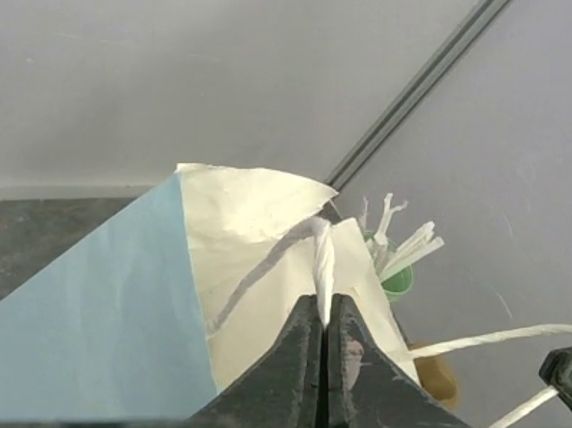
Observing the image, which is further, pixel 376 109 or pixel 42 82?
pixel 376 109

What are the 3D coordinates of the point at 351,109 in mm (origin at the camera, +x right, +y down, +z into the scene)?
(109, -170, 1009)

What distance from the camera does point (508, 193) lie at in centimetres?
90.4

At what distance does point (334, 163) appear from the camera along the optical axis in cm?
112.9

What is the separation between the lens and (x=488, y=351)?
0.937 meters

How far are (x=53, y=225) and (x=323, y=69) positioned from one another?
0.421 m

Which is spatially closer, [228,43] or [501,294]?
[228,43]

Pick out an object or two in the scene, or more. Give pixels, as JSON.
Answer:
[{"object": "bag", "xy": [75, 317]}]

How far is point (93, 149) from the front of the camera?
83.0 centimetres

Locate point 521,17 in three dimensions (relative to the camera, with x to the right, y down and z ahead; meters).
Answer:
(0.342, -0.285, 0.881)

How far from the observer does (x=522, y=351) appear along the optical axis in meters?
0.894

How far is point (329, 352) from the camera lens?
10.8 cm

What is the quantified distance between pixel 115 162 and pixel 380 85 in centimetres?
42.1

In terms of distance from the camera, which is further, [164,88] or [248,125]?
[248,125]

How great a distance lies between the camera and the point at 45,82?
0.710 m

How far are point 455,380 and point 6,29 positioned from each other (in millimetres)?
721

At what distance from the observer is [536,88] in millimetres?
865

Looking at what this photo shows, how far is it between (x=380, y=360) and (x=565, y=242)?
0.830 m
